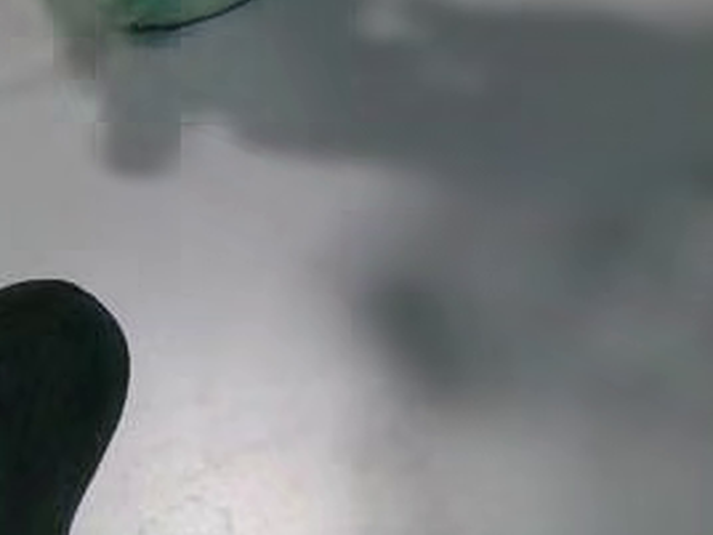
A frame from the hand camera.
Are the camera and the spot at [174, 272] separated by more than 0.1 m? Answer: yes
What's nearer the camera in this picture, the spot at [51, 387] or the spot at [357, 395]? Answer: spot at [51, 387]
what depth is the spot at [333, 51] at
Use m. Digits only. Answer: 0.295
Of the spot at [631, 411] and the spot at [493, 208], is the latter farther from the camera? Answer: yes
